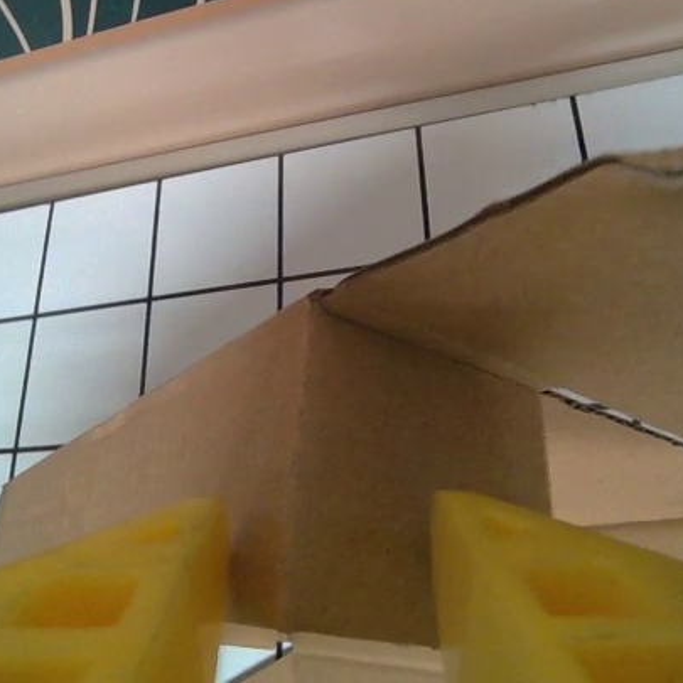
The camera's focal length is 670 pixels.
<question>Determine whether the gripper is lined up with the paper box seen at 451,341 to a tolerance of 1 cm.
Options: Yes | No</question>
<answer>No</answer>
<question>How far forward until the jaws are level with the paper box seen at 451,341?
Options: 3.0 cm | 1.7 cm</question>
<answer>3.0 cm</answer>
